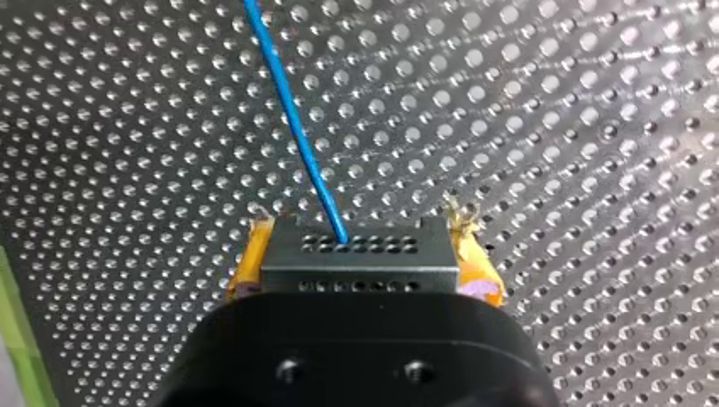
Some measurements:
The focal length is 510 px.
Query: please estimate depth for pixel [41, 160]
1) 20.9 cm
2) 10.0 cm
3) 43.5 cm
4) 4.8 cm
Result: 3)
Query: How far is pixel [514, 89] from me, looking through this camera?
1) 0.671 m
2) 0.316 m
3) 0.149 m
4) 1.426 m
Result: 2)
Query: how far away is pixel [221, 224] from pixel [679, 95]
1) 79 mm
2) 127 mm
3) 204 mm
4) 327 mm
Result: 4)
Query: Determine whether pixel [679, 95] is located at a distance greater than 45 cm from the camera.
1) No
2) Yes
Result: 1)
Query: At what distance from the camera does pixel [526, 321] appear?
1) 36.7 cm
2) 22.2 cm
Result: 1)
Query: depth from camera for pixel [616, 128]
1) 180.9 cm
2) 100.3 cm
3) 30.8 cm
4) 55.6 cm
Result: 3)
